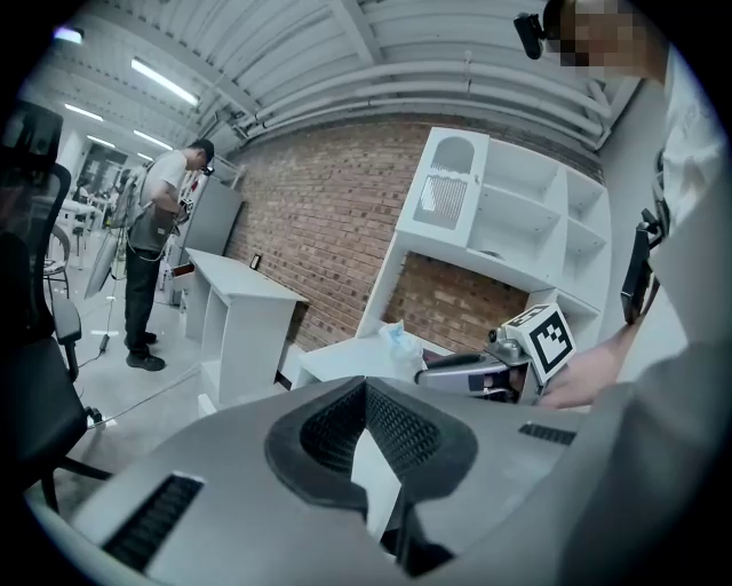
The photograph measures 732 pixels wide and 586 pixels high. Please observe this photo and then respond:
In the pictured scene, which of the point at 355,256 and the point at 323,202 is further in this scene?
the point at 323,202

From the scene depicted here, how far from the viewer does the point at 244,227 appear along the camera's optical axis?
1753 mm

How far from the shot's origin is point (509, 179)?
714 mm

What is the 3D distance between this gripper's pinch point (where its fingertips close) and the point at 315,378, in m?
0.51

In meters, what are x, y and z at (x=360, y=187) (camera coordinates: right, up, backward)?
(-0.032, 0.793, -1.185)

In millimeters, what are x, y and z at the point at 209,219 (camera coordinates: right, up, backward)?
(-1766, 834, -1489)

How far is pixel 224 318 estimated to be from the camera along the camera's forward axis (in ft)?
3.22

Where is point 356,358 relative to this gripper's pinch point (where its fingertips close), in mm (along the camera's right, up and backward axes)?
(-38, -173, -454)

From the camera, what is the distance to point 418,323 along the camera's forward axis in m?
0.95

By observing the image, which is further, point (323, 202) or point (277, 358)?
point (323, 202)

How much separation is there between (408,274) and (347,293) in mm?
422

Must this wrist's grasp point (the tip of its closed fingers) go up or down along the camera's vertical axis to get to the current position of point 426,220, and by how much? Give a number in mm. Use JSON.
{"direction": "up", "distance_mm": 356}

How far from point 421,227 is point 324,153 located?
142.3 cm

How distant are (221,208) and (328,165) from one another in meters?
1.38

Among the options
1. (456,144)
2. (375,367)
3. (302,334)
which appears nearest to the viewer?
(375,367)

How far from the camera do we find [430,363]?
22.9cm

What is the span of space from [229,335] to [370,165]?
1501 millimetres

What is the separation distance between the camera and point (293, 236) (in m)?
1.39

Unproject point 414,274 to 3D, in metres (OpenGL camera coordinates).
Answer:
(0.289, 0.107, -0.987)

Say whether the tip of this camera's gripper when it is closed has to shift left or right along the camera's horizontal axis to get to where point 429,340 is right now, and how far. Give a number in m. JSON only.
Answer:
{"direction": "right", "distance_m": 0.353}

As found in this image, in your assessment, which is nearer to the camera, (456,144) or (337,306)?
(456,144)

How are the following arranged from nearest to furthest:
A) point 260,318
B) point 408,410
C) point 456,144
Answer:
point 408,410 < point 456,144 < point 260,318

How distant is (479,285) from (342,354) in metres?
0.79

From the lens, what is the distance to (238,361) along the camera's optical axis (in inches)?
33.73

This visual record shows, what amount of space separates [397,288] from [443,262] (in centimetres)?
30.6

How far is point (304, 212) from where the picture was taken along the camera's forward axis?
1.37m

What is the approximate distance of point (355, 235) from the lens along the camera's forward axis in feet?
3.81
